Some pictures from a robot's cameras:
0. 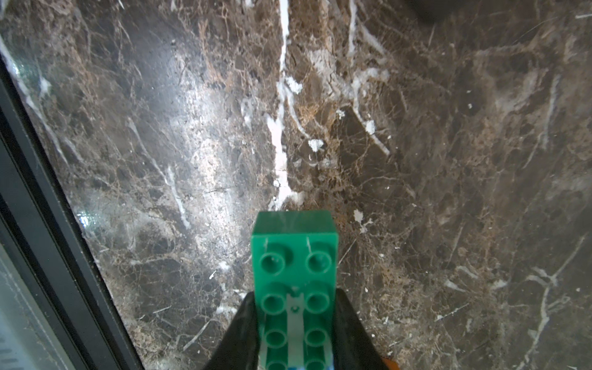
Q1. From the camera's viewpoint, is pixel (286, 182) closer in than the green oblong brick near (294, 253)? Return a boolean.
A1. false

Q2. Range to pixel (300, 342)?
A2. 3.3 inches

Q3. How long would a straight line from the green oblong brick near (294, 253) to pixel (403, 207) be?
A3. 4.8 inches

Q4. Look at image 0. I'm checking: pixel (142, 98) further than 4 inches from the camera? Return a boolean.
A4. true

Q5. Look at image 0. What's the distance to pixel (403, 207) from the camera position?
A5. 6.4 inches

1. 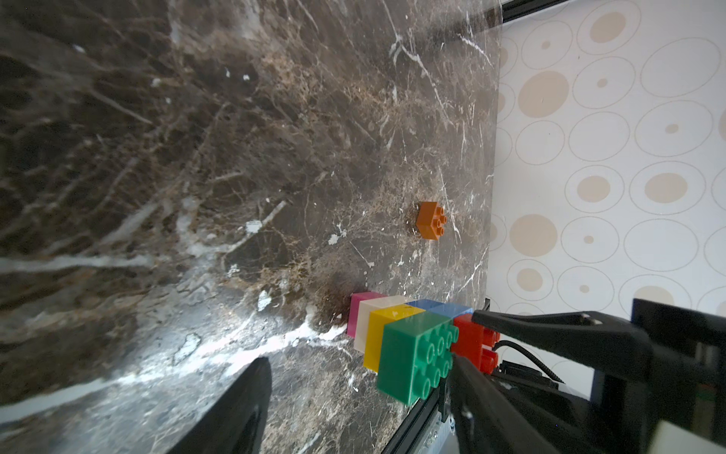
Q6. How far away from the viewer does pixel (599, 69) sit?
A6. 22.7 inches

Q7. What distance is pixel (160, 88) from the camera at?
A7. 3.9 inches

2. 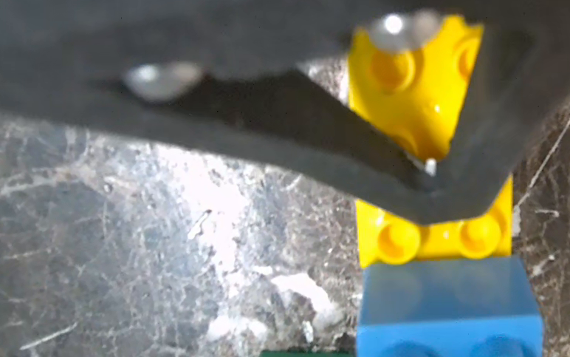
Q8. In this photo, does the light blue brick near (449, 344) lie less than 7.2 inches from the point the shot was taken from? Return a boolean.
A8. true

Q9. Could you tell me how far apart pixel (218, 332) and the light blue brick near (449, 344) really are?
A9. 4.5 inches

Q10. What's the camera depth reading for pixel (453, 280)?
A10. 3.6 inches

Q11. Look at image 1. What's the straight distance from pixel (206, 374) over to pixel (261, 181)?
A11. 3.6 inches

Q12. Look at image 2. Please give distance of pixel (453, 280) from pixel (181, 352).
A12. 4.8 inches

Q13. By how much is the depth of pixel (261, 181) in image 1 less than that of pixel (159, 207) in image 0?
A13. 0.8 inches

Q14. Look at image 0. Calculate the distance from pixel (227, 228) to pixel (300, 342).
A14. 4.0 inches

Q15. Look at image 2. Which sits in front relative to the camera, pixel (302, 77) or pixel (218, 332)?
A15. pixel (302, 77)

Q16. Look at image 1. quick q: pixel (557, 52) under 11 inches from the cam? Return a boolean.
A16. false

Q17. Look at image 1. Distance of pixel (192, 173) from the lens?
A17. 4.4 inches

